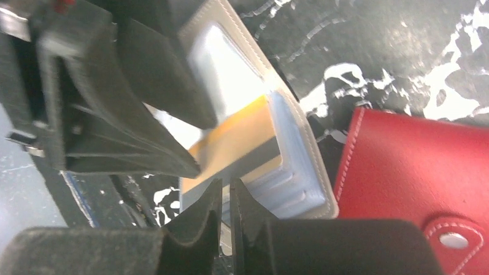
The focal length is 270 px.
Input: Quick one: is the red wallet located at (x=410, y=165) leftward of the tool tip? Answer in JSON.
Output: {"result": false}
